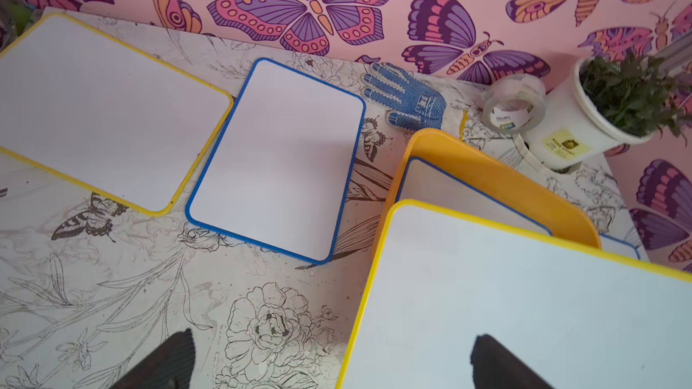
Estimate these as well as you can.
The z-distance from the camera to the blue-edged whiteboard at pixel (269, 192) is 42.3 cm.
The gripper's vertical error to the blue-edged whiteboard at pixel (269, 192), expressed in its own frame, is 10.8 cm down.
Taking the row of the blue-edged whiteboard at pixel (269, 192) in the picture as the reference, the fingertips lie below it.
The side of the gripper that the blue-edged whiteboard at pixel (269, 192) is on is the left.
